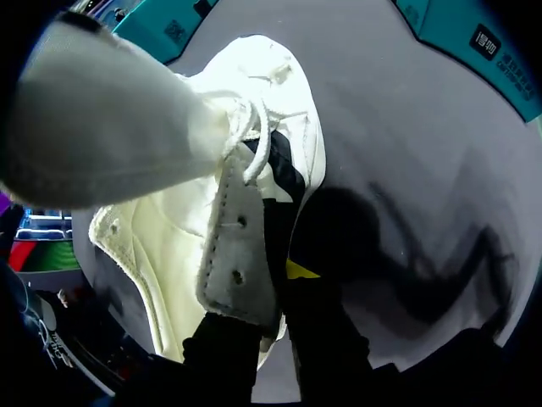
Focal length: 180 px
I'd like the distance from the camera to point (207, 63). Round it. Somewhere near 0.19 m.
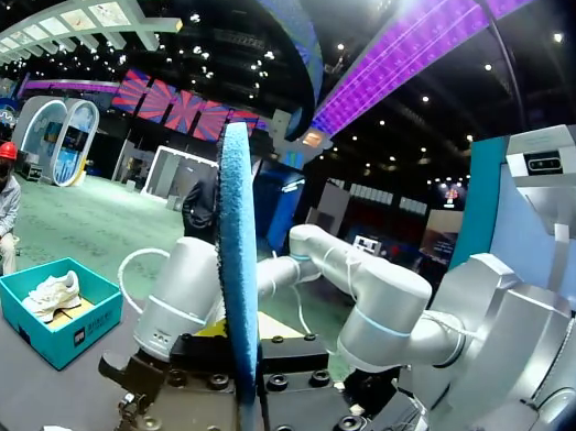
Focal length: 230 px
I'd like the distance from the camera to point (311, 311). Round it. Somewhere near 3.54 m.
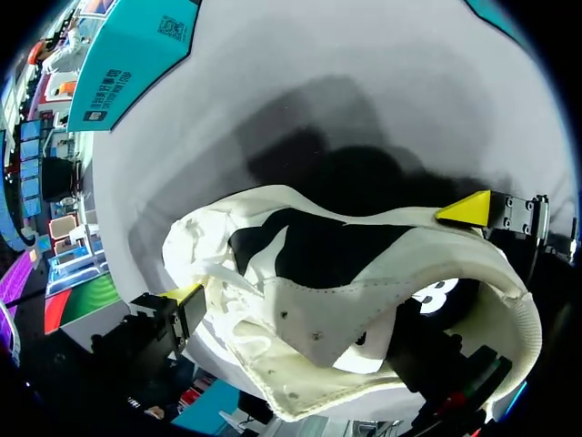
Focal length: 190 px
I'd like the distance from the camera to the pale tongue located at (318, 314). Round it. Somewhere near 0.06 m.
